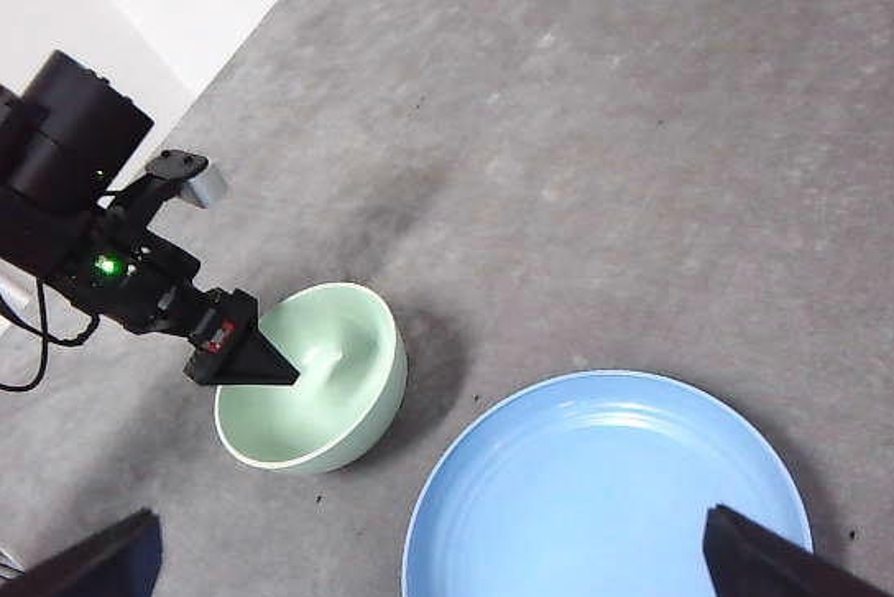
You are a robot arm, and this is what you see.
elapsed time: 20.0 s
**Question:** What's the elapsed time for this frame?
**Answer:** 20.0 s

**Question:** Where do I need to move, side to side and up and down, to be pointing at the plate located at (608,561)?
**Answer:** right 0.088 m / down 0.159 m

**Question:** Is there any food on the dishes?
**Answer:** No, none visible.

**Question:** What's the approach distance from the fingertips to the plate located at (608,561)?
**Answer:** 0.204 m

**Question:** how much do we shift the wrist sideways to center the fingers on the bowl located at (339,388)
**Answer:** left 0.064 m

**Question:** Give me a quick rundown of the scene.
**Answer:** A black robot arm reaches in from the left, with its gripper tip at a pale green bowl that looks tilted. A light blue plate sits to the lower right on a mottled grey surface. Two dark gripper fingers poke in at the bottom corners.

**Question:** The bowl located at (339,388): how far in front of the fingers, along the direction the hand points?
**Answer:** 0.364 m

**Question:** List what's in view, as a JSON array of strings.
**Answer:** ["black robot arm", "pale green bowl", "light blue plate", "grey surface", "dark gripper fingers", "black cable"]

